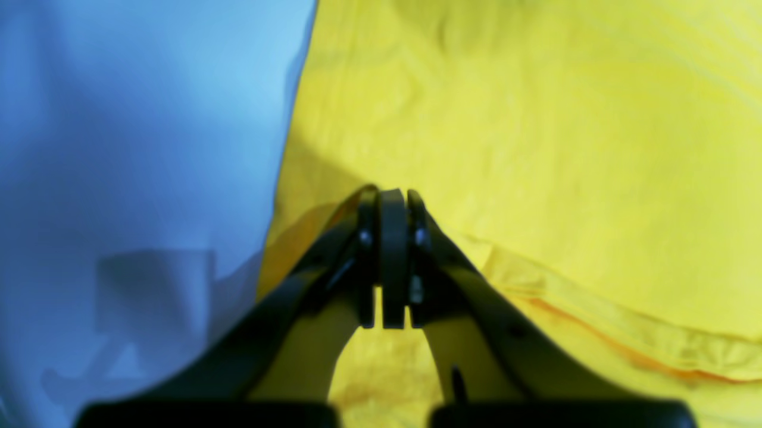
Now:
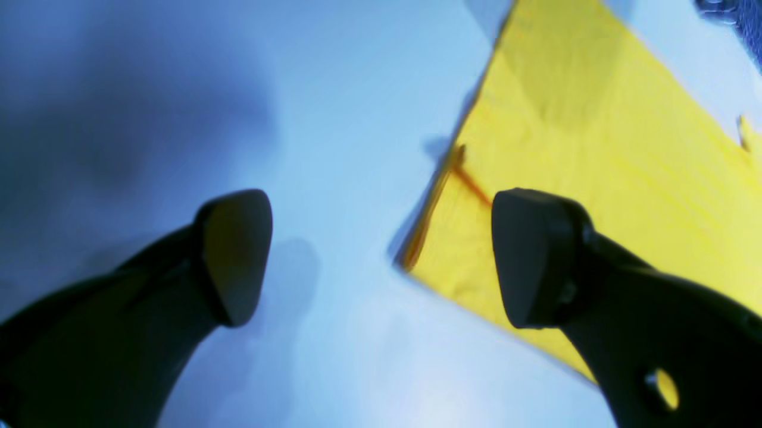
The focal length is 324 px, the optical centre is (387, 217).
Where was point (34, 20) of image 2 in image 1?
out of view
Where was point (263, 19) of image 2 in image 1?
out of view
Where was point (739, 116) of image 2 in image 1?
out of view
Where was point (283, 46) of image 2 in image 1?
out of view
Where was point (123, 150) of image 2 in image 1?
out of view
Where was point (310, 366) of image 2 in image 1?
out of view
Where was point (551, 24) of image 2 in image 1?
out of view
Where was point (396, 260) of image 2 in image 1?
hidden
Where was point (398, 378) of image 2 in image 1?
out of view
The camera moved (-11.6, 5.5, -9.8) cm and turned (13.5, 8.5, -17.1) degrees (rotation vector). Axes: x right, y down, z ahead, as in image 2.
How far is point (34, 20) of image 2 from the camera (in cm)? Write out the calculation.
In image 1: out of view, so can't triangulate
Depth ≈ 18.1 cm
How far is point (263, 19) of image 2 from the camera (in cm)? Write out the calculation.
In image 1: out of view, so can't triangulate
Depth ≈ 23.1 cm
